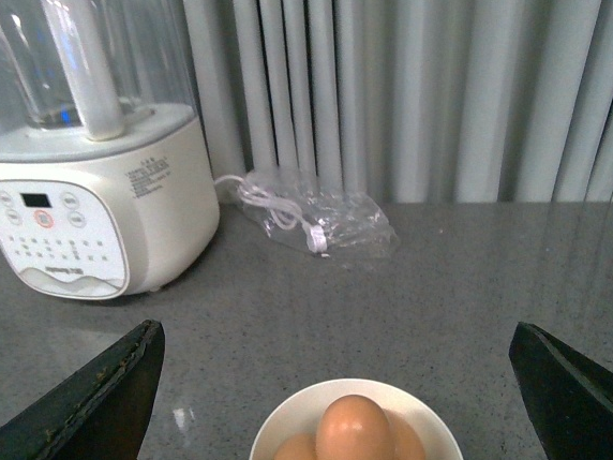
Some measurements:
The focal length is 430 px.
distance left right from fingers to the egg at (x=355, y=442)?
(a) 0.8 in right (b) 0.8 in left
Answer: a
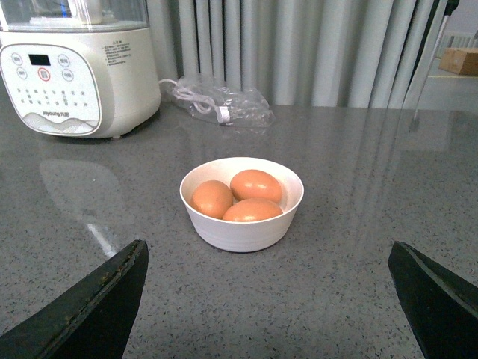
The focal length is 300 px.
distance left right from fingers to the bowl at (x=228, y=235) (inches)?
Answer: 0.7 in left
